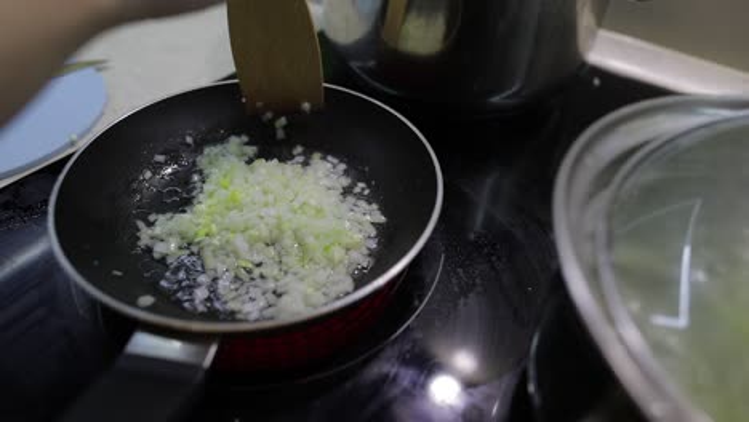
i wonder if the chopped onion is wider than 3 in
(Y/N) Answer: Y.
